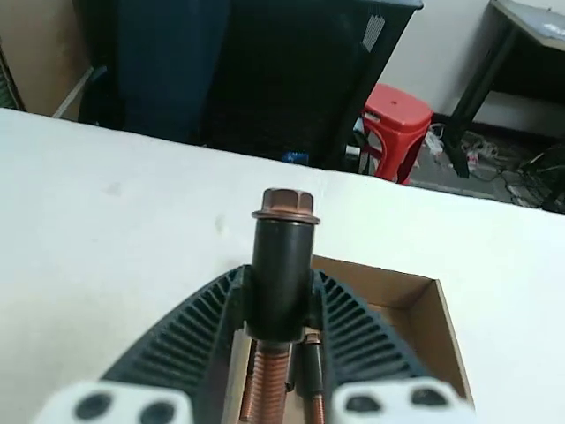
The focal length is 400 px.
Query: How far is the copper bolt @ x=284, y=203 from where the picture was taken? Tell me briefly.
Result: The camera is separated from the copper bolt @ x=284, y=203 by 4.8 in.
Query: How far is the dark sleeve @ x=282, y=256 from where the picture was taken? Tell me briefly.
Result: The camera is separated from the dark sleeve @ x=282, y=256 by 4.7 in.
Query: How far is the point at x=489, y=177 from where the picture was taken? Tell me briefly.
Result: The camera is separated from the point at x=489, y=177 by 81.0 in.
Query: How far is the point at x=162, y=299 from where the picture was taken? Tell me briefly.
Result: The camera is separated from the point at x=162, y=299 by 12.9 in.
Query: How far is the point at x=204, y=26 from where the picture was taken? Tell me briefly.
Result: The camera is separated from the point at x=204, y=26 by 17.9 in.
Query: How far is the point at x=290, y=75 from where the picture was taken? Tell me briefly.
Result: The camera is separated from the point at x=290, y=75 by 23.1 in.
